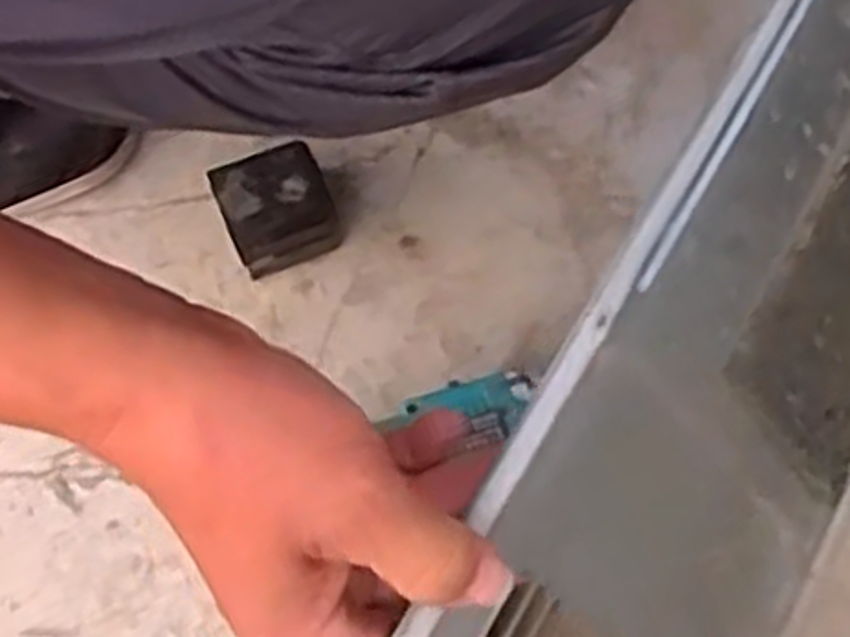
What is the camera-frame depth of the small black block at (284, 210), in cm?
58.9
